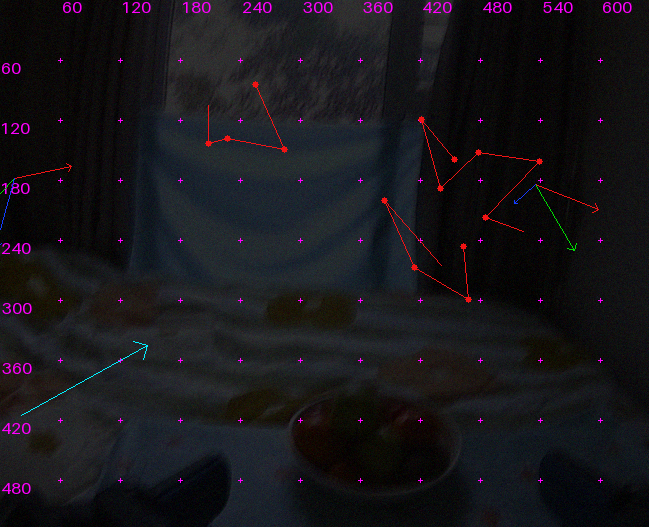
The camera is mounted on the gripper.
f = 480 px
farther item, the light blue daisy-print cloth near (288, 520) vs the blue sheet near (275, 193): the blue sheet
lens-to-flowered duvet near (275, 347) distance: 118.2 cm
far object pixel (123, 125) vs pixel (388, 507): pixel (123, 125)
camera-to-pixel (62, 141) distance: 153.8 cm
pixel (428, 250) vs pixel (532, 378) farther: pixel (428, 250)
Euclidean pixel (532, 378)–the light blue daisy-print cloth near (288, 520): 84.2 cm
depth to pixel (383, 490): 41.3 cm
